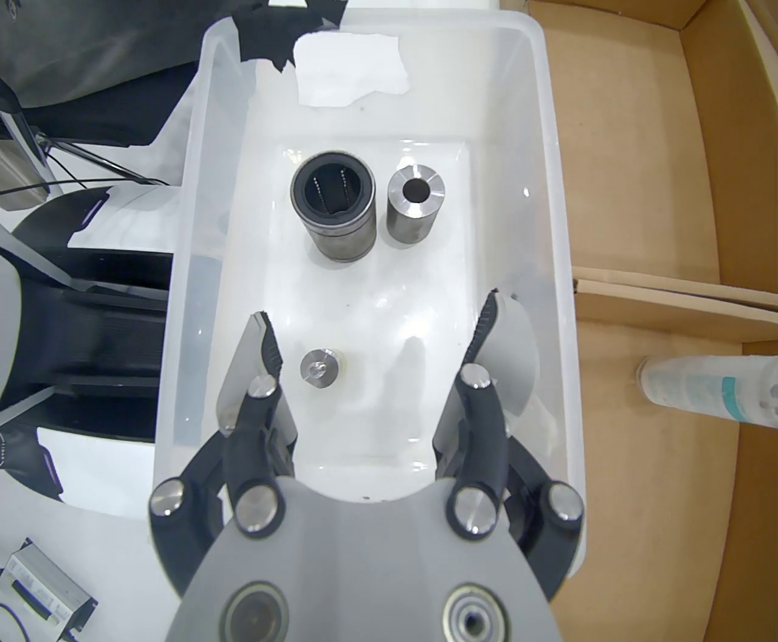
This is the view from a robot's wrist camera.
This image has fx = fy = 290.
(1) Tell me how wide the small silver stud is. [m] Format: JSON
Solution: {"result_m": 0.027}
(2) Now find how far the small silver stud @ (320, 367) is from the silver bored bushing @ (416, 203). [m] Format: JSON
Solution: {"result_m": 0.125}
